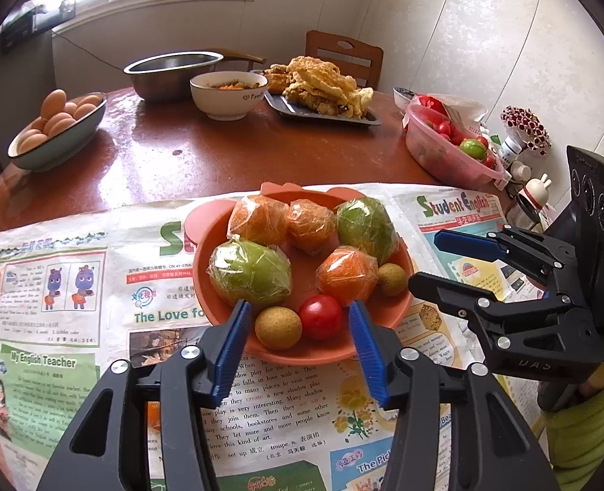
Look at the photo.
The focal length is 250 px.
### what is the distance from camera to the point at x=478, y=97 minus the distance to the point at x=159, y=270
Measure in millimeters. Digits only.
465

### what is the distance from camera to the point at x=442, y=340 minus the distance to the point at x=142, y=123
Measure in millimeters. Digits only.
-109

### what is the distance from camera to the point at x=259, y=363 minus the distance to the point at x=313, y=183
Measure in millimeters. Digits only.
-122

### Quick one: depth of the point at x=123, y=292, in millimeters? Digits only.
140

